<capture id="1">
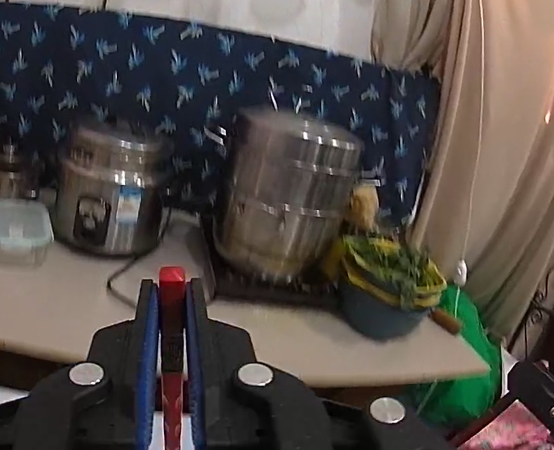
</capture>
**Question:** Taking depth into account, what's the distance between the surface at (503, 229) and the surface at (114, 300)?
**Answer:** The real-world distance between the surface at (503, 229) and the surface at (114, 300) is approximately 1204 mm.

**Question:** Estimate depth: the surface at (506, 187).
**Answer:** The surface at (506, 187) sits 1219 mm from the camera.

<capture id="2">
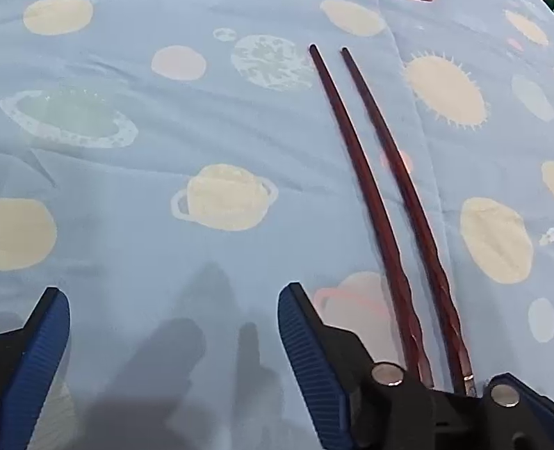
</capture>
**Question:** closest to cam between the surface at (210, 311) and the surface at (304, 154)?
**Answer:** Between the surface at (210, 311) and the surface at (304, 154), the one that comes first in depth is the surface at (210, 311).

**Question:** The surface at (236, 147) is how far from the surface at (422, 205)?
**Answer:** The direct distance between the surface at (422, 205) and the surface at (236, 147) works out to 97 mm.

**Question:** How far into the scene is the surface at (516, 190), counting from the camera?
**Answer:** Looking through the camera, the surface at (516, 190) is about 234 mm away.

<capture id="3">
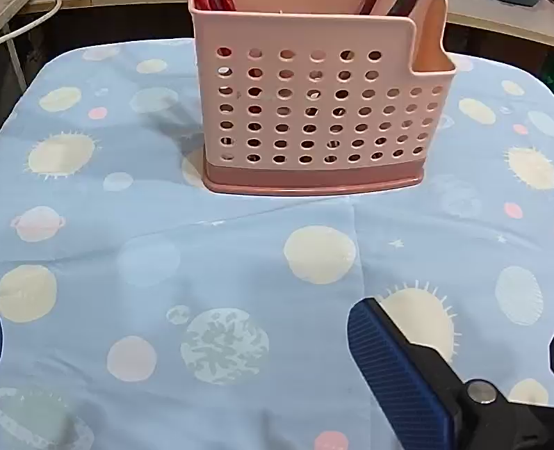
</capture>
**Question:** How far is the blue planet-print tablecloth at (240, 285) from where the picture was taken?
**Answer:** The range from the camera to the blue planet-print tablecloth at (240, 285) is 279 mm.

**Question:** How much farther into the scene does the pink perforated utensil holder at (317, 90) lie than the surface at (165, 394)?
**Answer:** The extra depth of the pink perforated utensil holder at (317, 90) over the surface at (165, 394) is 40 mm.

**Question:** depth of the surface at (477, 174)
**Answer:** In this image, the depth of the surface at (477, 174) is roughly 365 mm.

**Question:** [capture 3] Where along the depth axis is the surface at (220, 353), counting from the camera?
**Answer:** The surface at (220, 353) lies at roughly 249 mm from the camera.

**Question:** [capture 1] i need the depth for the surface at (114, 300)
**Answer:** The depth of the surface at (114, 300) is 732 mm.

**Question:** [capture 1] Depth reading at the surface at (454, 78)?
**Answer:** From the lens, the surface at (454, 78) is about 1096 mm away.

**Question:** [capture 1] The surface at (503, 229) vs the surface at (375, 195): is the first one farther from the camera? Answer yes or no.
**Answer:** yes

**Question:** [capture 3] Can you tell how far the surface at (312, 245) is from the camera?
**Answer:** The range from the camera to the surface at (312, 245) is 304 mm.

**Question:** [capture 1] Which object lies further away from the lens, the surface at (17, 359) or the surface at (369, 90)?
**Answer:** Of the surface at (17, 359) and the surface at (369, 90), the more distant from the viewpoint is the surface at (369, 90).

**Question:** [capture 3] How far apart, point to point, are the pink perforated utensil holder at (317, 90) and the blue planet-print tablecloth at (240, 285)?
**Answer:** The distance from the pink perforated utensil holder at (317, 90) to the blue planet-print tablecloth at (240, 285) is 136 mm.

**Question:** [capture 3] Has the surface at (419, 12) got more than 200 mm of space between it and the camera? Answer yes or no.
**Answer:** yes

